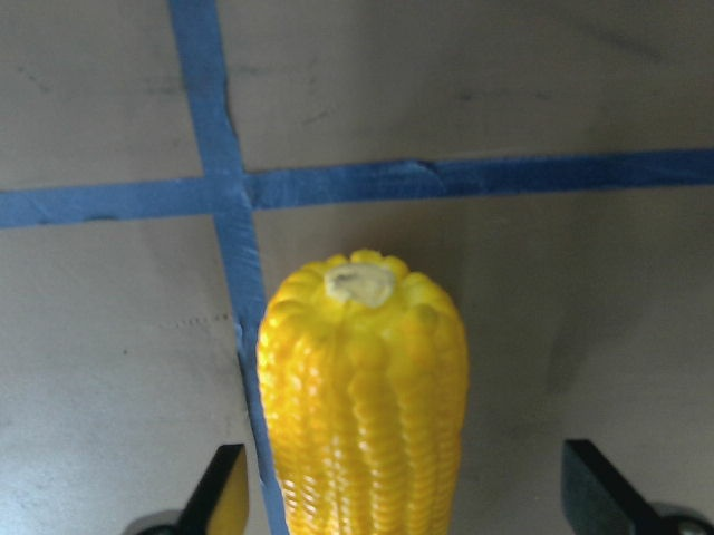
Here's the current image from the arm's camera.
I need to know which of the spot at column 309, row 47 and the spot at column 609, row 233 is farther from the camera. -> the spot at column 609, row 233
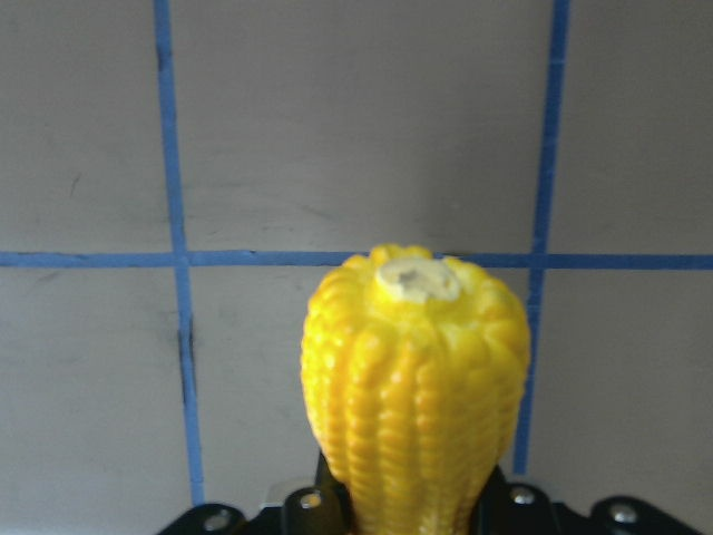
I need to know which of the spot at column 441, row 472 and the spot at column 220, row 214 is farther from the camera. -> the spot at column 220, row 214
